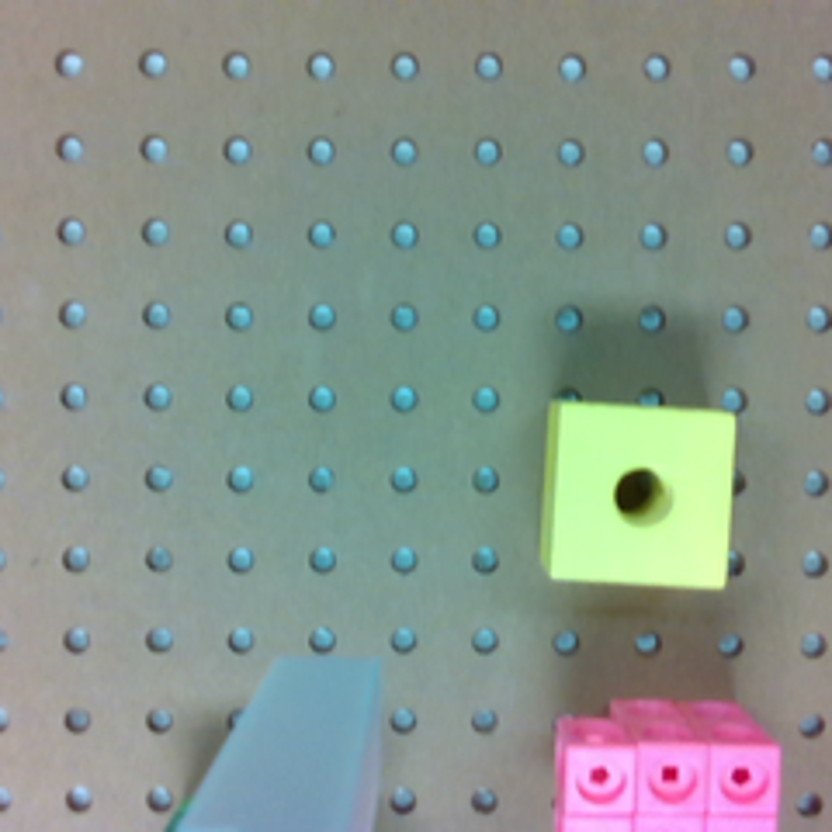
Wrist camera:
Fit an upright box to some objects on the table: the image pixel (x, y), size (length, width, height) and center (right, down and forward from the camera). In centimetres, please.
pink plastic block: [670, 757]; [2.1, 2.1, 4.1]; [6.9, 9.7, 31.2] cm
pink plastic block: [743, 760]; [2.2, 1.9, 4.0]; [9.0, 9.8, 31.2] cm
yellow cube: [632, 494]; [5.2, 5.0, 3.3]; [6.3, 2.2, 31.2] cm

